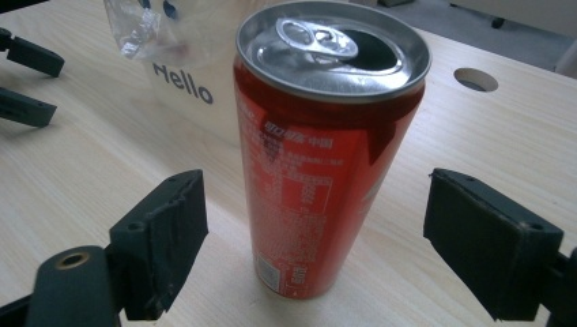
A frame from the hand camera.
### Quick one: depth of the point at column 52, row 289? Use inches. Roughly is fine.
Around 2 inches.

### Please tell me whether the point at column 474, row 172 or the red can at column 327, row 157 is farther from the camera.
That's the point at column 474, row 172.

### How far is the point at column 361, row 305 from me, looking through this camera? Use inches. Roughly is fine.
Approximately 7 inches.

